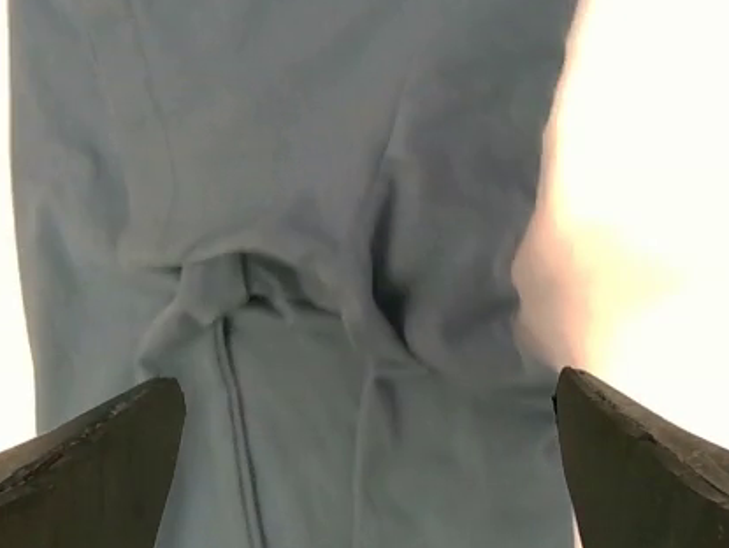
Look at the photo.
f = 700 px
Order the spot at (20, 46) and the spot at (606, 359) by distance to the camera: which is closest? Return JSON.
=> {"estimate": "spot at (606, 359)"}
Give me the depth of the spot at (274, 401). [meters] Return JSON.
=> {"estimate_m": 0.282}
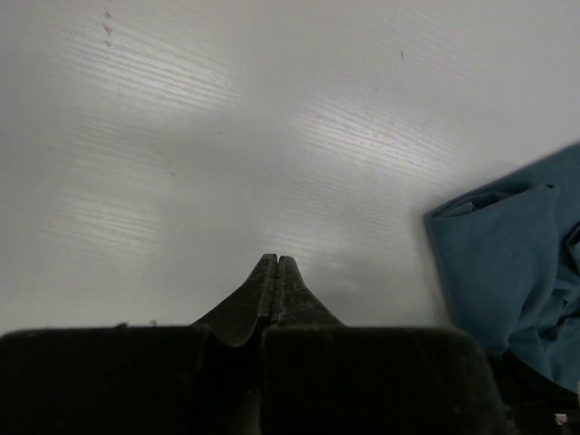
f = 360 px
Order the spot at (426, 105) and the spot at (184, 67) by distance to the camera: which is closest? Return JSON.
=> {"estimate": "spot at (184, 67)"}
Give me the depth of the spot at (257, 137). [meters] Return JSON.
=> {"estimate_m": 0.229}
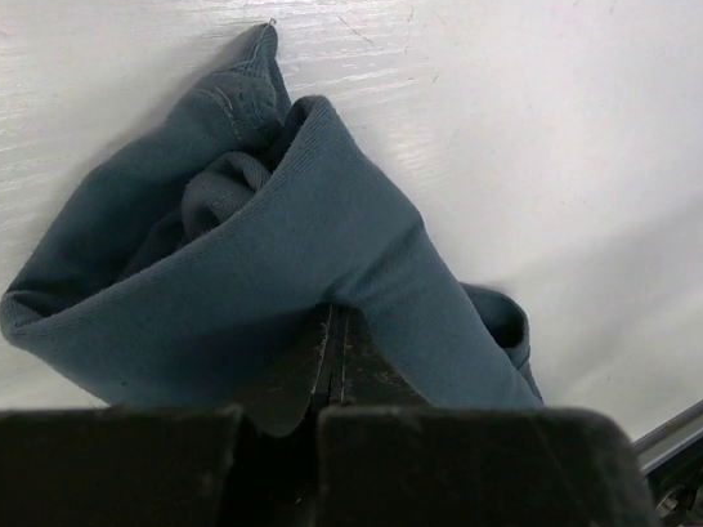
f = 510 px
Order the spot at (278, 420) and the spot at (157, 289) by distance to the camera: which is closest? Return JSON.
=> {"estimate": "spot at (278, 420)"}
Give me the depth of the spot at (604, 486). [meters] Return JSON.
=> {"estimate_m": 0.030}
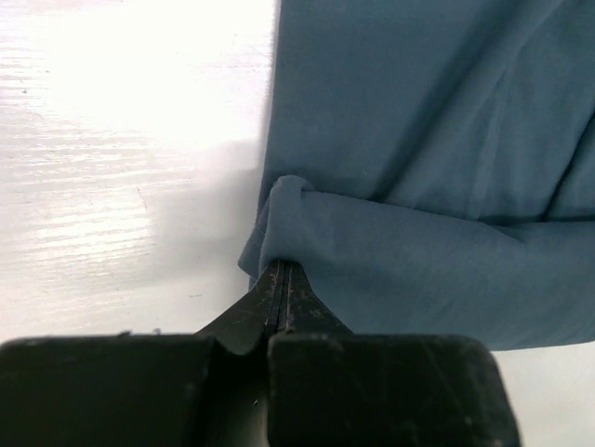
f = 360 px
Give me the depth of the spot at (359, 418). [meters] Return JSON.
=> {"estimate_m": 0.030}
